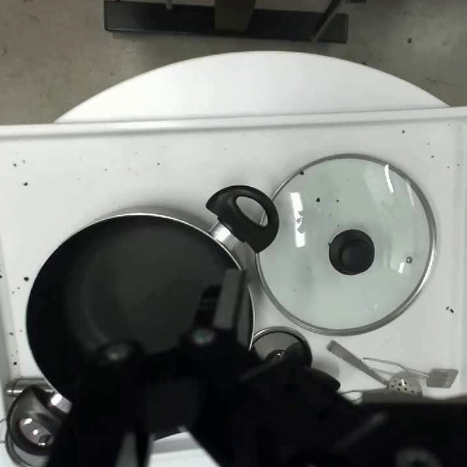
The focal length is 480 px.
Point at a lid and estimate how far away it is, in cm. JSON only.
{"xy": [319, 259], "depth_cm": 64.4}
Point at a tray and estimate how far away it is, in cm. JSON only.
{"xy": [222, 124], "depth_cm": 59.7}
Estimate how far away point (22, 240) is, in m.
0.616
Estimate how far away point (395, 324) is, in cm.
68.0
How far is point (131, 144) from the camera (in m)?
0.607
